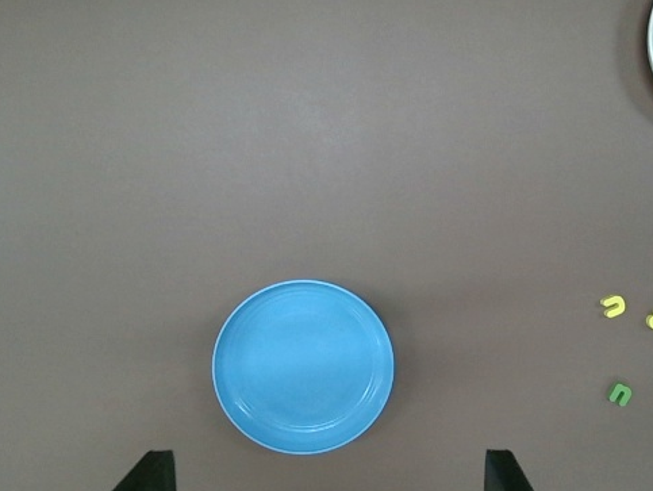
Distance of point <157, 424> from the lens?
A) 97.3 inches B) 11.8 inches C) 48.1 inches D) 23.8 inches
D)

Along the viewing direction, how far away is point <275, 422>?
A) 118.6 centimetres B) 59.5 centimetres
B)

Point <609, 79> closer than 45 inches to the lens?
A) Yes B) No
A)

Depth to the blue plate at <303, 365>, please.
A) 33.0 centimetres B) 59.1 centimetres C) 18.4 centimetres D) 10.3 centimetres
B)

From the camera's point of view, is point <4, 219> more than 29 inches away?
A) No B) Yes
A)

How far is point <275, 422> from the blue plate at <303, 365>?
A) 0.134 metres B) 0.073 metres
B)

